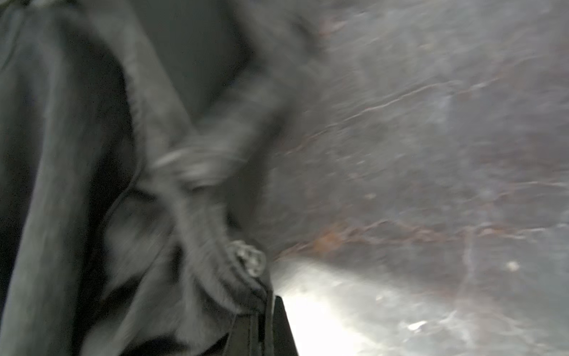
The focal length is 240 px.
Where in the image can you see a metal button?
(249, 258)

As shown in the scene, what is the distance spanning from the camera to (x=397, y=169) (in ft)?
0.418

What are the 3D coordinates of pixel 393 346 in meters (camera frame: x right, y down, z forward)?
(0.054, 0.080, 0.128)

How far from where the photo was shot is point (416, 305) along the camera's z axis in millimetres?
126

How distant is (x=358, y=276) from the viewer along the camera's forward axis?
0.131 meters

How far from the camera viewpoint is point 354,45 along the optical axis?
0.131 metres

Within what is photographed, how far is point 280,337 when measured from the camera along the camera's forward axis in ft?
0.249

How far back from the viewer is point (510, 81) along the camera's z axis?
118 mm

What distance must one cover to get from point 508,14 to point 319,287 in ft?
0.477

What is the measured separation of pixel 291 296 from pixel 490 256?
0.312 ft

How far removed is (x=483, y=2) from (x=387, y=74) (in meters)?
0.045

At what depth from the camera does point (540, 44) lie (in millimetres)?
117

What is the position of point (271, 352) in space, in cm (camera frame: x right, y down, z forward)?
(-0.4, 4.9, 7.2)

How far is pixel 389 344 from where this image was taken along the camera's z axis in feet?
0.420

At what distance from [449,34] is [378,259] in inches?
4.10
